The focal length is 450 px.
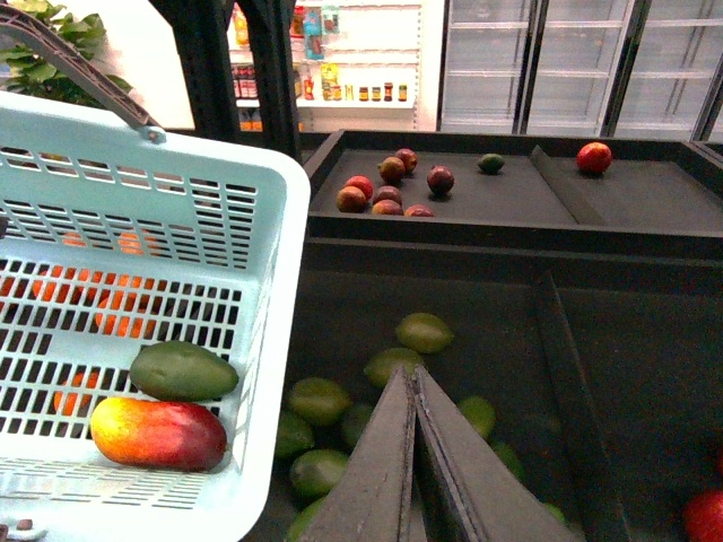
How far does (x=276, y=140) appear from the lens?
2.911ft

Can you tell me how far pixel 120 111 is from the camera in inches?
12.31

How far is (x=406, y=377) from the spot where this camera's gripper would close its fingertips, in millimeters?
13

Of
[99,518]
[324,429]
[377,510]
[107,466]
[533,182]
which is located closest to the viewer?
[377,510]

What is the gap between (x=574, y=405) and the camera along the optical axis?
60.8cm

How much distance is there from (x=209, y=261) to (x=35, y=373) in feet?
0.659

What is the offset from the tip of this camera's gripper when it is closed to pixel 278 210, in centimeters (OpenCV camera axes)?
(-7.9, -7.9, 28.4)

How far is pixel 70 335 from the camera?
45.7cm

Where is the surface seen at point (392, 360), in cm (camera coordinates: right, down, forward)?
(4.5, 12.5, 66.7)

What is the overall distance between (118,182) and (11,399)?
0.818 ft

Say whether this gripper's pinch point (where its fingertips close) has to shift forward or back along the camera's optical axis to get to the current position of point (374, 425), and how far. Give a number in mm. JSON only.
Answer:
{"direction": "back", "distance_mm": 27}

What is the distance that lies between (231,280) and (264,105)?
49.3 centimetres

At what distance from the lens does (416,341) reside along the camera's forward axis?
716 millimetres

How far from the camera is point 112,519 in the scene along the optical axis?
9.84 inches

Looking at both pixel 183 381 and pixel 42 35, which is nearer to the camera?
pixel 42 35

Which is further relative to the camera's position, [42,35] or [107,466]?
[107,466]

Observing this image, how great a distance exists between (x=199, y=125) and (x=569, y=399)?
0.801 meters

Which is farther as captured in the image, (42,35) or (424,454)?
(42,35)

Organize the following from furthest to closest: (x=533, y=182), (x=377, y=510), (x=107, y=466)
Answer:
(x=533, y=182)
(x=107, y=466)
(x=377, y=510)

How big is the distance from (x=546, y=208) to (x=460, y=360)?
593 mm

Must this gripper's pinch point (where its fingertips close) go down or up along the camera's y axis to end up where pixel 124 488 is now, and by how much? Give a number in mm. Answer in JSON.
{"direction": "down", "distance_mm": 129}

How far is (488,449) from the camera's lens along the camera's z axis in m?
0.068

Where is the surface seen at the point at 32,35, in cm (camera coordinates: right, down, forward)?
(-19.4, -14.2, 26.3)

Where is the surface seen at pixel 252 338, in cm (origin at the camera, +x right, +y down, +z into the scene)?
(-11.2, 6.3, 45.8)

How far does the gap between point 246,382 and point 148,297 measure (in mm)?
158

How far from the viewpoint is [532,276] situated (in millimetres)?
859

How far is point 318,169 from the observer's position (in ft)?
4.142
